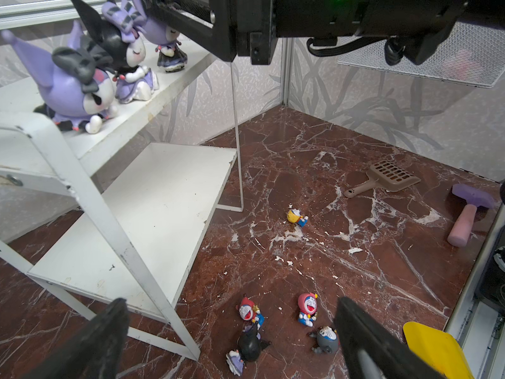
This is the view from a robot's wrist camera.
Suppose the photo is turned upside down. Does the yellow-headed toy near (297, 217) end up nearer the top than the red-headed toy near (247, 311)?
no

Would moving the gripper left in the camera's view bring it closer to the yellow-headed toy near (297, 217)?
no

